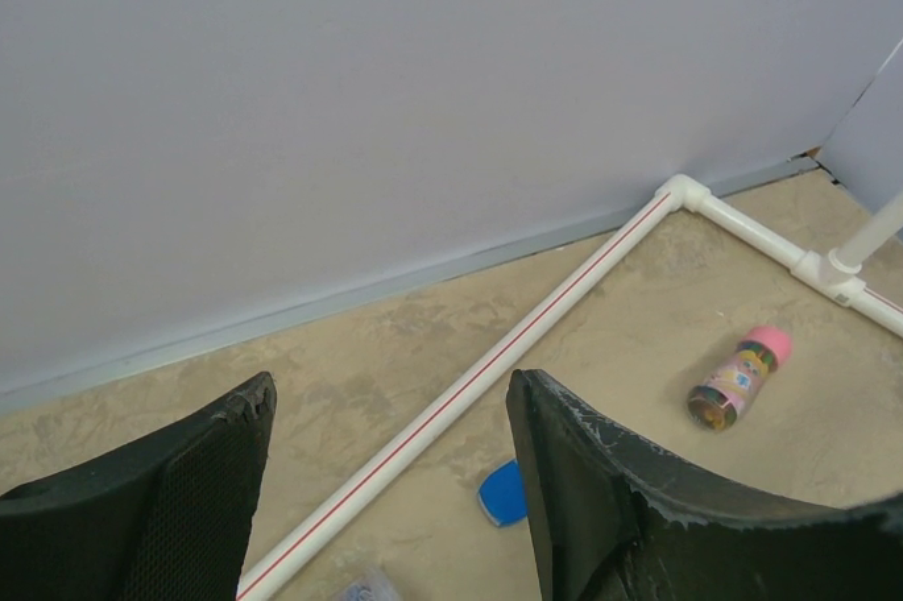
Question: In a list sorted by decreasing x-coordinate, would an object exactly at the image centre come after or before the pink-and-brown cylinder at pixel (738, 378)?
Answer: after

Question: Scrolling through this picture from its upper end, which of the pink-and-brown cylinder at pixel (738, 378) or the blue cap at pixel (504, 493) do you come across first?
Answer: the pink-and-brown cylinder

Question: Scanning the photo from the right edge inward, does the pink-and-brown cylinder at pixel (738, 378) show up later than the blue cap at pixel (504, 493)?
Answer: no

